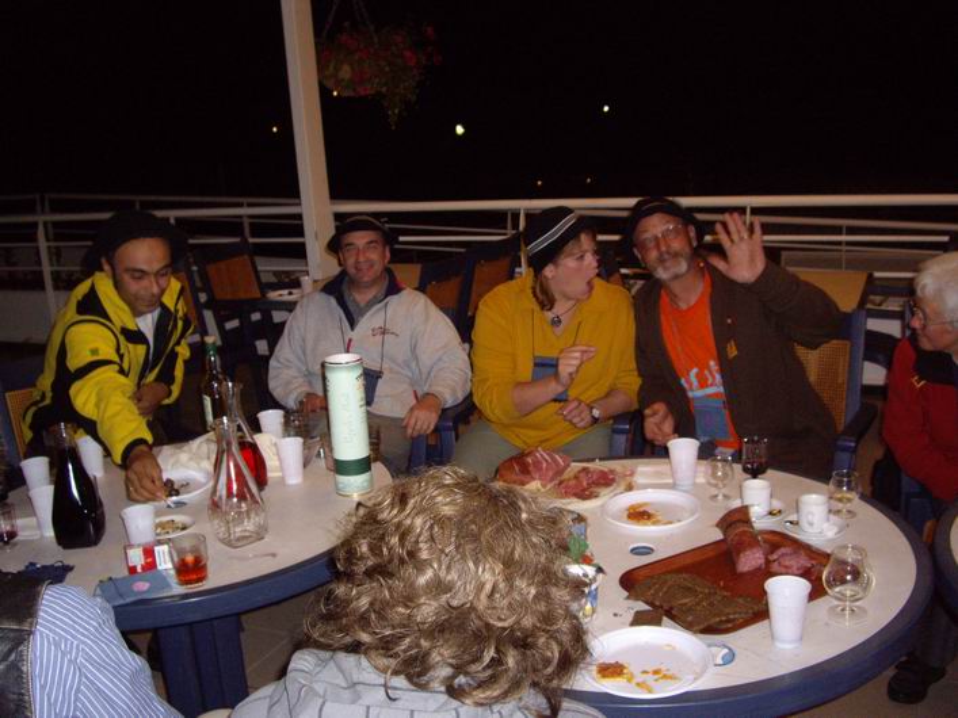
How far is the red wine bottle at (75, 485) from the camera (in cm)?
222.7
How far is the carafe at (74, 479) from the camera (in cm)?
222.7
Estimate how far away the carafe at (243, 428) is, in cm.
248.8
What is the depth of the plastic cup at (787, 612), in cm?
167.6
